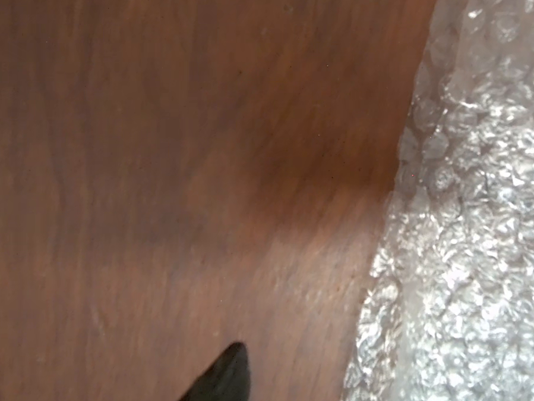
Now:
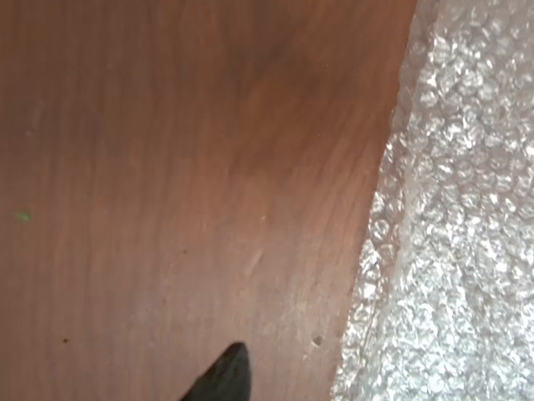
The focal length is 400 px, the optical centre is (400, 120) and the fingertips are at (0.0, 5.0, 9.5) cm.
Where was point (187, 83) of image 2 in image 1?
[104, 169]
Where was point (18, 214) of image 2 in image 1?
out of view
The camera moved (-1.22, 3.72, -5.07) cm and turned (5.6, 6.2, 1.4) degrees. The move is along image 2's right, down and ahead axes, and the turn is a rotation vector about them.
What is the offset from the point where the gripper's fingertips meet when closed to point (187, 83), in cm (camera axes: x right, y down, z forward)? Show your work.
Match in image 1: (104, 169)
Lens distortion: small
With the camera's turn undone = (104, 169) rotated by (-5.6, -6.2, -1.4) degrees = (26, 225)
Shift in x = 26 - 187 = -161 px
Pixels from centre = 26 - 400 = -374 px
Depth = (focal length × move right - pixels from centre × move ahead) / shift = (400 × (-1.22) - (-374) × (-5.07)) / (-161) = (-488 - 1896.18) / (-161) = -2384.18 / (-161) = 14.8 cm
Right of the camera = (x - centre x) × depth / focal length = (187 - 400) × 14.8 / 400 = -7.9 cm
Down from the camera = (y - centre y) × depth / focal length = (83 - 120) × 14.8 / 400 = -1.4 cm
Offset = (right, down, depth) - fingertips = (-7.9, -1.4, 14.8) - (0.0, 5.0, 9.5) = (-7.9, -6.4, 5.3) cm
Would the fingertips close on that exact spot? no
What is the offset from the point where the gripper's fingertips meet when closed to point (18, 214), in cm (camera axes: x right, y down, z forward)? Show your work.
Match in image 1: out of view, so can't triangulate
Depth by eye ≈ 13.6 cm
Right of the camera ≈ -13.1 cm
Down from the camera ≈ 3.0 cm
Offset = (right, down, depth) - fingertips = (-13.1, 3.0, 13.6) - (0.0, 5.0, 9.5) = (-13.1, -2.0, 4.1) cm
Would the fingertips close on that exact spot? no
